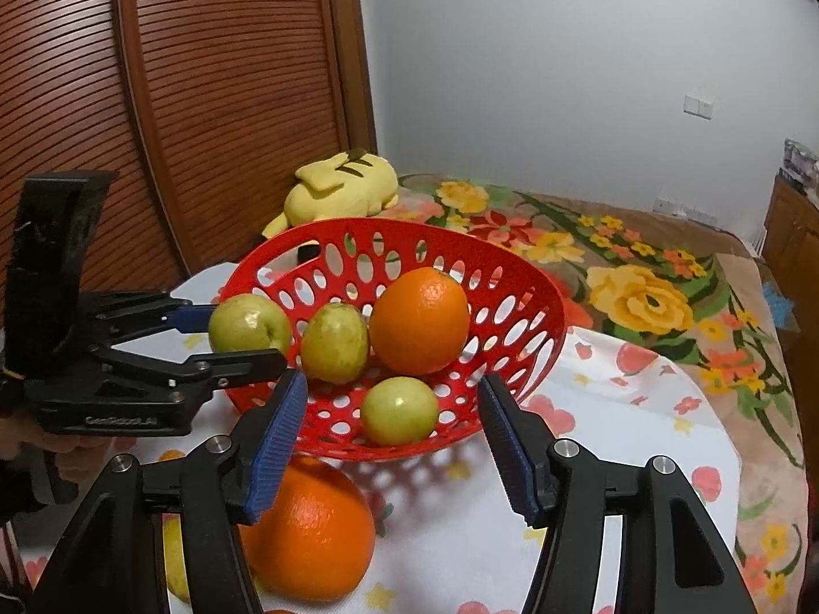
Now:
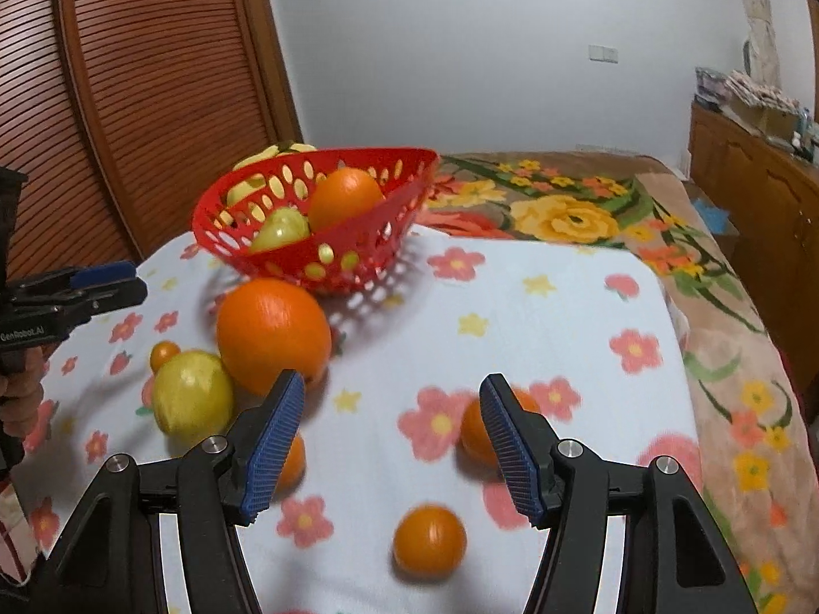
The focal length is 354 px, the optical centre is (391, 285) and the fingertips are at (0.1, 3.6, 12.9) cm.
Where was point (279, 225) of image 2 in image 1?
[330, 336]
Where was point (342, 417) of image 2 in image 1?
out of view
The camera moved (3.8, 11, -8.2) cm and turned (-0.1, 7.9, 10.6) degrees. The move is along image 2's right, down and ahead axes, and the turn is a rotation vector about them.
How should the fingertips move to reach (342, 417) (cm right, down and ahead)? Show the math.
Match in image 1: out of view, so can't triangulate
Estimated depth ≈ 22.5 cm
Right of the camera ≈ -3.3 cm
Down from the camera ≈ 8.9 cm
From the fingertips = (right, down, depth) - fingertips = (-3.3, 8.9, 22.5) - (0.1, 3.6, 12.9) = (-3.4, 5.3, 9.6) cm
Would closing now pinch that exact spot? no
